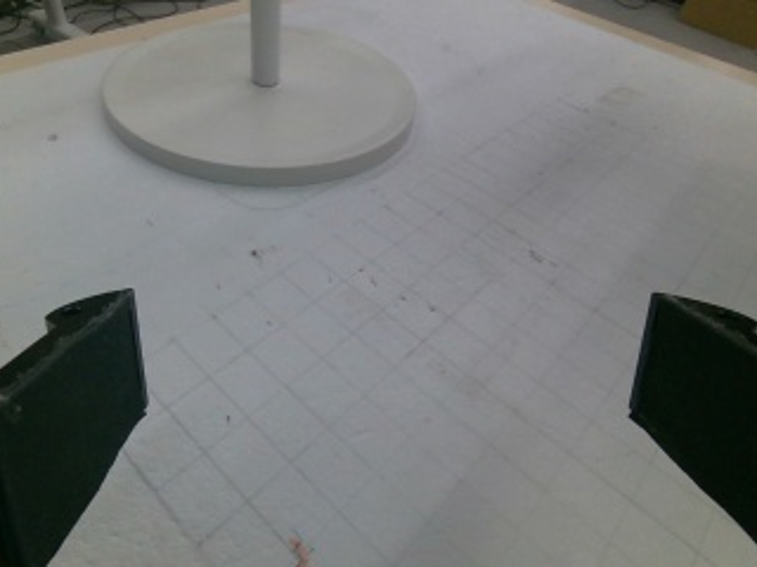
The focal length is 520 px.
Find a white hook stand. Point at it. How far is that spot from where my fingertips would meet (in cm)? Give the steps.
Where the fingertips would meet: at (379, 317), depth ≈ 11.4 cm
White hook stand: at (299, 128), depth ≈ 31.3 cm
Ahead = object depth - fingertip depth = 31.3 - 11.4 = 19.9 cm
Right of the fingertips ≈ -3.2 cm
Down from the fingertips ≈ -10.2 cm
Total distance = √(ahead² + right² + down²) = √(19.9² + (-3.2)² + (-10.2)²) = 22.6 cm
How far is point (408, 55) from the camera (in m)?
0.431
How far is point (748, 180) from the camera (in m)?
0.347
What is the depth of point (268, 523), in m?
0.167
